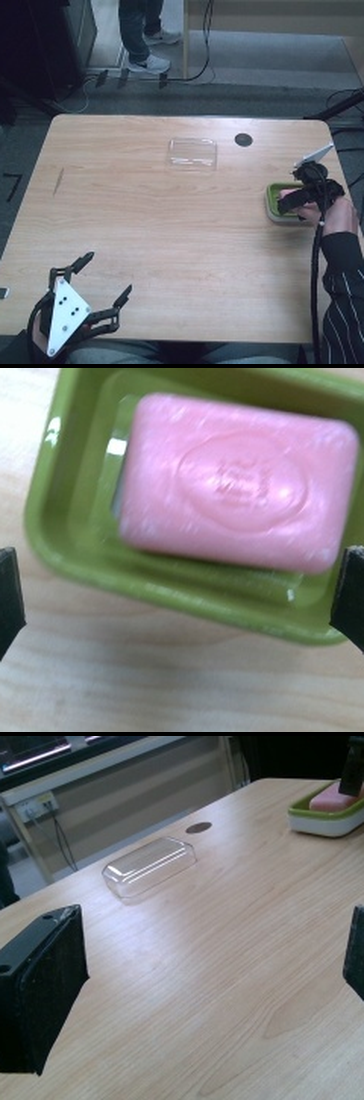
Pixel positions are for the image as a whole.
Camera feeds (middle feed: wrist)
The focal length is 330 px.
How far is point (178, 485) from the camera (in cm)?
10.5
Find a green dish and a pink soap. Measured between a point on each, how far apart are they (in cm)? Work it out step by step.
Green dish: at (66, 520), depth ≈ 13.0 cm
Pink soap: at (235, 482), depth ≈ 10.5 cm
Gap across the image ≈ 6.2 cm
Depth gap = 13.0 - 10.5 = 2.5 cm
Straight-line distance = √(gap across the image² + depth gap²) = √(6.2² + 2.5²) = 6.7 cm
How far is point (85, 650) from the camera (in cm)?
14.8
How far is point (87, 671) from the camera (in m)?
0.15
